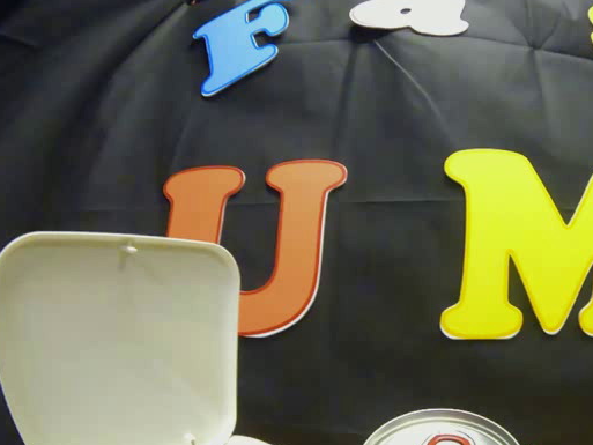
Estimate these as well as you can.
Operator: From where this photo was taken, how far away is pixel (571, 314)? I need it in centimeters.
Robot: 37.8 cm.
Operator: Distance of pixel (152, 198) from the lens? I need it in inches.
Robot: 23.5 in.
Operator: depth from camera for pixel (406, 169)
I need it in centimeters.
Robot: 49.8 cm.
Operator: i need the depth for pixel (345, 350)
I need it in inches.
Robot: 17.8 in.
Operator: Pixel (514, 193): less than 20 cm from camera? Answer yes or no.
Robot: No.
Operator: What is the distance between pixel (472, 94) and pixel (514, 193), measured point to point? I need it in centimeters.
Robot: 20.3 cm.
